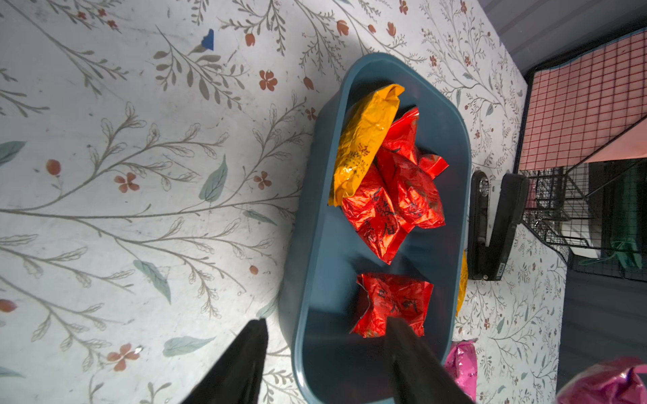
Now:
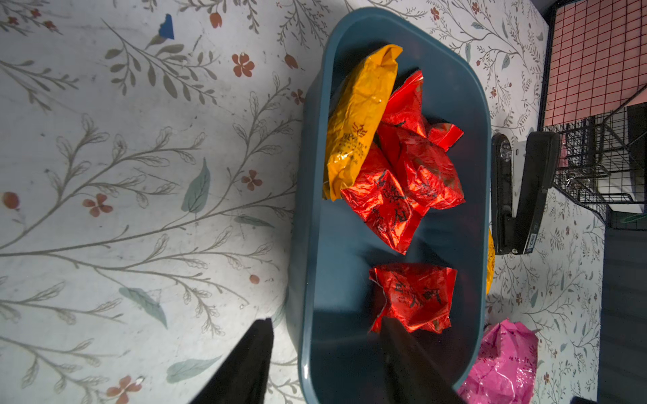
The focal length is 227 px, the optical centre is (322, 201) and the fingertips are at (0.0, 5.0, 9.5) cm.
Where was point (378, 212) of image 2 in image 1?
[370, 224]
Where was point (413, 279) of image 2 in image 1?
[395, 289]
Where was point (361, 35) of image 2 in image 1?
[372, 72]
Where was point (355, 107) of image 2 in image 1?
[361, 130]
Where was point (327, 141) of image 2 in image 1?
[337, 155]
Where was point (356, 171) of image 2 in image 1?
[357, 184]
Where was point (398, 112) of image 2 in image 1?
[395, 139]
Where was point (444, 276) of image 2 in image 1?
[422, 288]
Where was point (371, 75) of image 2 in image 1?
[377, 106]
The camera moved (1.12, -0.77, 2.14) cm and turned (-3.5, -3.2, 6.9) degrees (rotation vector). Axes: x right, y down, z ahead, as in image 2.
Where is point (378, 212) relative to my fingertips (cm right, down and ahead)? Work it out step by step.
Same point in image 1: (370, 224)
Lens distortion: small
Without the rotation = (370, 224) rotated by (3.5, 3.2, -6.9) degrees = (385, 204)
Shift in y = 204 - 212 = -8 px, too small to triangulate
Depth by eye: about 18.4 cm
Right of the camera = (x - centre x) * depth / focal length = (378 - 322) * 18.4 / 227 = 4.5 cm
Down from the camera = (y - centre y) * depth / focal length = (212 - 201) * 18.4 / 227 = 0.9 cm
Offset = (right, down, depth) - fingertips = (4.5, 0.9, 18.4) - (0.0, 5.0, 9.5) = (4.5, -4.1, 8.9) cm
Would the fingertips close on that exact spot? no
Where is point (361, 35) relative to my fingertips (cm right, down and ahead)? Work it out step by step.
Same point in image 1: (372, 72)
Lens distortion: small
Without the rotation = (372, 72) rotated by (3.5, 3.2, -6.9) degrees = (370, 45)
Shift in y = 45 - 35 = 10 px
Pixels from centre = 45 - 201 = -156 px
Depth = (focal length * move down - pixels from centre * move ahead) / shift = (227 * (-0.77) - (-156) * 2.14) / 10 = (-174.79 - (-333.84)) / 10 = 159.05 / 10 = 15.9 cm
Right of the camera: about 2.7 cm
Down from the camera: about -11.0 cm
Offset = (right, down, depth) - fingertips = (2.7, -11.0, 15.9) - (0.0, 5.0, 9.5) = (2.7, -16.0, 6.4) cm
Would the fingertips close on that exact spot? no
